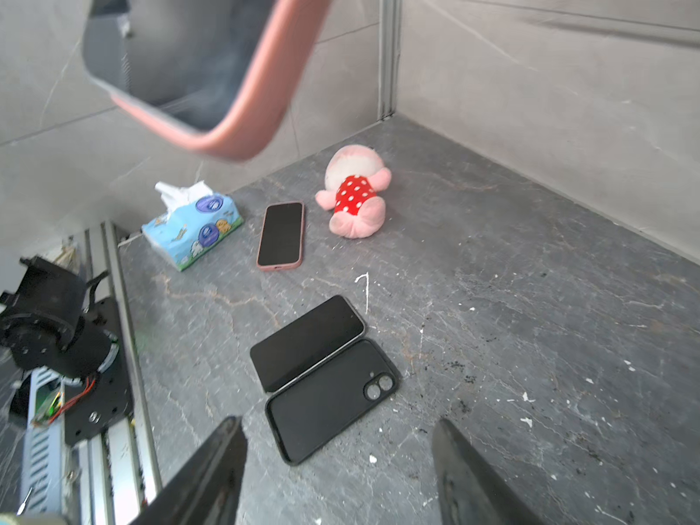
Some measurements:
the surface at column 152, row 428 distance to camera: 13.0 inches.
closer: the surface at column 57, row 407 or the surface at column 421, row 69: The surface at column 57, row 407.
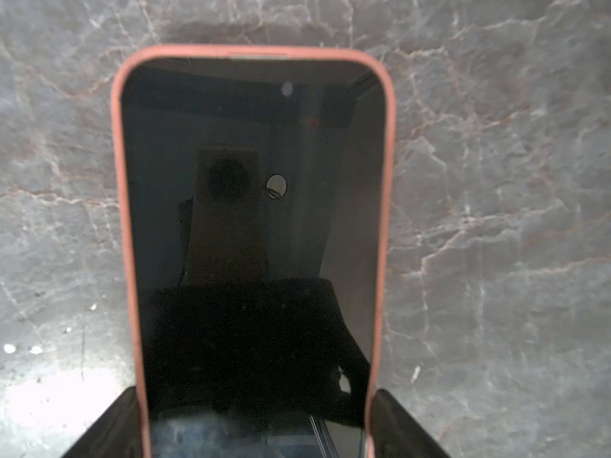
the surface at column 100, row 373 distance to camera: 3.2 inches.
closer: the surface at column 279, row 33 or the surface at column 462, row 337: The surface at column 279, row 33.
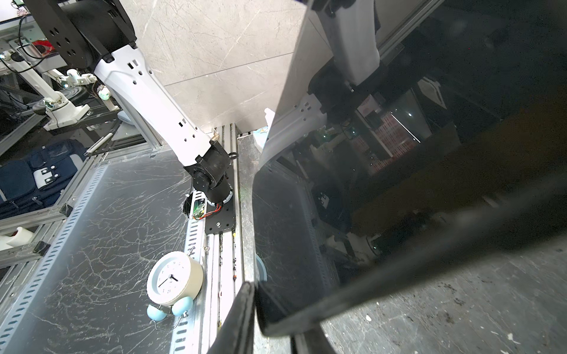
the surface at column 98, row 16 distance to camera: 10.8 inches.
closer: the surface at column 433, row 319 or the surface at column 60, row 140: The surface at column 433, row 319.
